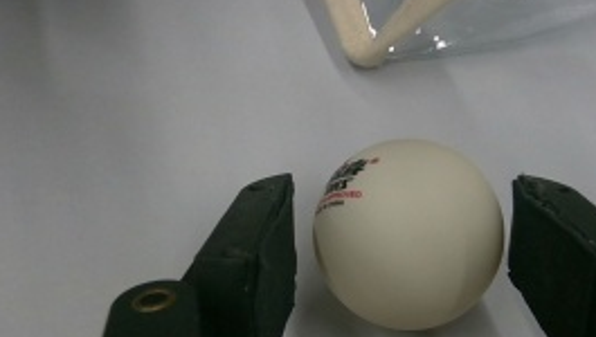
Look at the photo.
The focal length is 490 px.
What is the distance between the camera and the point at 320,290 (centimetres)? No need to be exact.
12 cm

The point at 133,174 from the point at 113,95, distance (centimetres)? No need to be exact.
3 cm

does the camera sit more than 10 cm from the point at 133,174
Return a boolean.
true

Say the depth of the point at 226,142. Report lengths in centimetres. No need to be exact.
14 cm

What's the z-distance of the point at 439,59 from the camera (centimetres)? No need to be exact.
15 cm

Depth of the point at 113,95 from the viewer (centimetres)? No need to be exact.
15 cm

